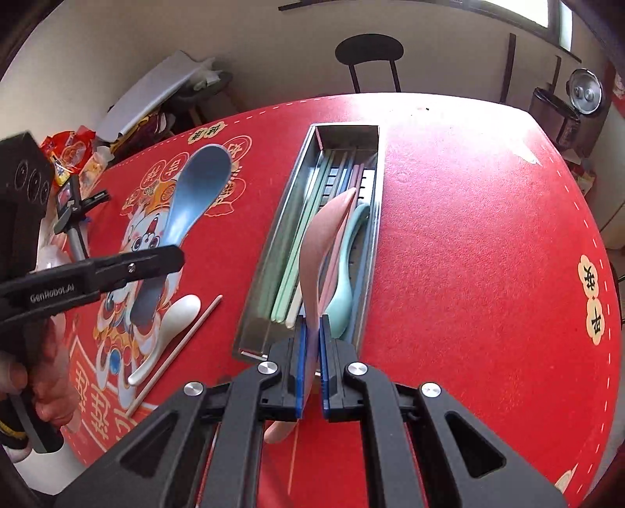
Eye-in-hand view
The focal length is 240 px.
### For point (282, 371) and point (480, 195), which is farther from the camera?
I think point (480, 195).

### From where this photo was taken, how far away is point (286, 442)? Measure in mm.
I'd estimate 167 mm.

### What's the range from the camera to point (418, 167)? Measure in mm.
It's roughly 264 mm from the lens.

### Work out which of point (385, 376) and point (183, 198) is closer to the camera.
Point (385, 376) is in front.

